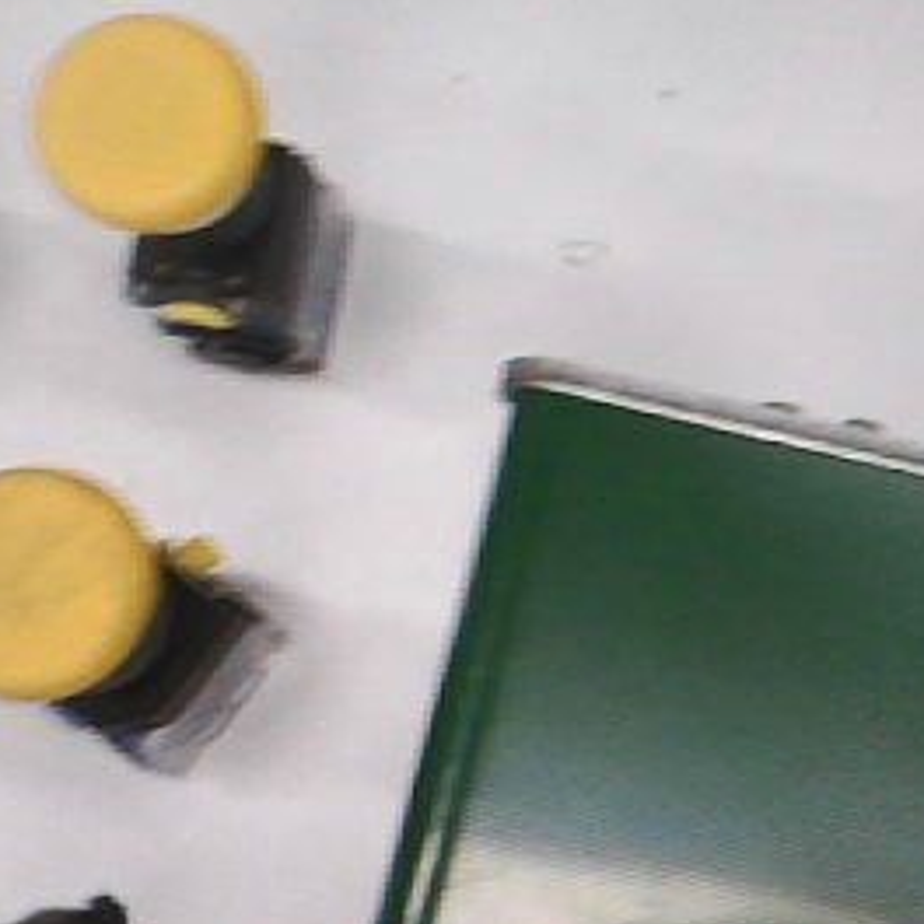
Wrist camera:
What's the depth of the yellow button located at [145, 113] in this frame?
The camera is 28.4 cm from the yellow button located at [145, 113].
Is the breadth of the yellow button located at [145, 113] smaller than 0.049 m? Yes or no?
yes
